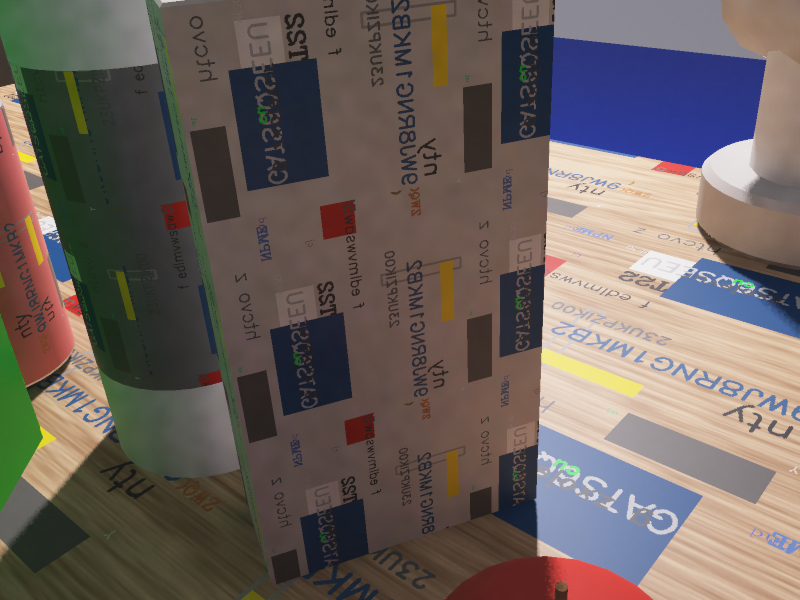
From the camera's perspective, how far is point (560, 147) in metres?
0.587

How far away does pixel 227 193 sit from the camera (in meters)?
0.189

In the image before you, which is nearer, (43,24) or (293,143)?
(293,143)

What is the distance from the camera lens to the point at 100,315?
0.270m

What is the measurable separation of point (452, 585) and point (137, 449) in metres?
0.129

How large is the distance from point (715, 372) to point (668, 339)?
0.096 feet

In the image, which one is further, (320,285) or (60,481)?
(60,481)

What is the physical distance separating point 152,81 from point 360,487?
0.440ft

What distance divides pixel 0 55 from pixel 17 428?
2.199 ft

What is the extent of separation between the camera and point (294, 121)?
18.7cm

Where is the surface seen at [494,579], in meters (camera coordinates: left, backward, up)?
(-0.021, -0.177, -0.062)

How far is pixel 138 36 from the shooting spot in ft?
0.726

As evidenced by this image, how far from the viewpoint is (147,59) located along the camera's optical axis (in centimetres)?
22.5

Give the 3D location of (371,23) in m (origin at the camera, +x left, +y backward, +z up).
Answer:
(0.006, -0.183, 0.063)

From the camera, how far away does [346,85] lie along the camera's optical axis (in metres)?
0.187

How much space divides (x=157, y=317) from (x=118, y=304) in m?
0.013

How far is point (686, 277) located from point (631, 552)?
192 millimetres

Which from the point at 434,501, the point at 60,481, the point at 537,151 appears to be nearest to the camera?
the point at 537,151

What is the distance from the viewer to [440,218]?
21.3 cm

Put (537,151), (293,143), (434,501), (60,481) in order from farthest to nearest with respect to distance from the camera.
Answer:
(60,481) → (434,501) → (537,151) → (293,143)

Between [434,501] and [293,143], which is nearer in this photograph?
[293,143]

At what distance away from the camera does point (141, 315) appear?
0.263 metres

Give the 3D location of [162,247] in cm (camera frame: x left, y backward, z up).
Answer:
(7.4, -25.2, 1.6)
